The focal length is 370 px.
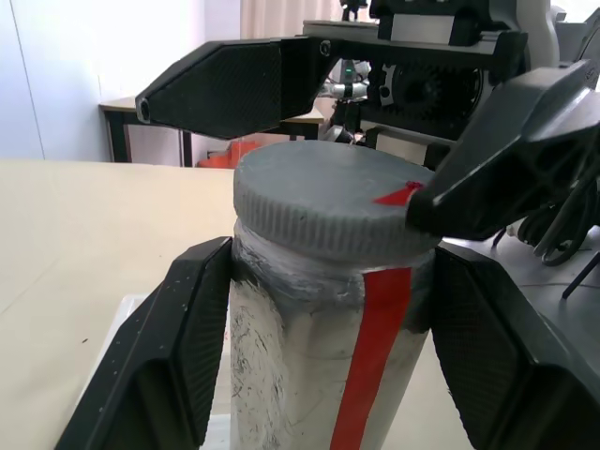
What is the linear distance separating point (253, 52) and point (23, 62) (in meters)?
0.944

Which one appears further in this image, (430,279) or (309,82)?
(309,82)

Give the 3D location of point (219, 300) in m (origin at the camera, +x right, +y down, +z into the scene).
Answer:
(-0.019, 0.017, 0.086)

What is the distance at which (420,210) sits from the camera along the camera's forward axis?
0.061 metres

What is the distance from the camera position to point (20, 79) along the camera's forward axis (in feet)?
2.546

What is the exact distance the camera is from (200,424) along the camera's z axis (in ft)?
0.229

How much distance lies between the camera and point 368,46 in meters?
0.121

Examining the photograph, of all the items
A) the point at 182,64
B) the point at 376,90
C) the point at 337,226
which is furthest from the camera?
the point at 376,90

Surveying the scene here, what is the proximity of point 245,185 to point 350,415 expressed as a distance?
5.9cm

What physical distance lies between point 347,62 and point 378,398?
11.0 centimetres

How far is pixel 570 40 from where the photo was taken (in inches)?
4.19

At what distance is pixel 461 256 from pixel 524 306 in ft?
0.054

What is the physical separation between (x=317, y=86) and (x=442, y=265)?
0.264 ft

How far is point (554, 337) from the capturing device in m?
0.060

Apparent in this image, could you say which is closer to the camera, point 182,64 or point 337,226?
point 337,226

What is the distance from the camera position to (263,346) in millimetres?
86

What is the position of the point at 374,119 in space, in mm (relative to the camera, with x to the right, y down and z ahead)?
(27, -38, 131)

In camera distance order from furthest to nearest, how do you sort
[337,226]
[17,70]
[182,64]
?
[17,70], [182,64], [337,226]

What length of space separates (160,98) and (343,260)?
0.198ft

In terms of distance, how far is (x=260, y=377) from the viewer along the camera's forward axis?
0.092m

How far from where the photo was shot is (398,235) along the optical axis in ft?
0.220

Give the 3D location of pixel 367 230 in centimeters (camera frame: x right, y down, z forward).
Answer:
(1.2, 0.1, 6.5)

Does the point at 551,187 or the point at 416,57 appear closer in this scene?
the point at 551,187
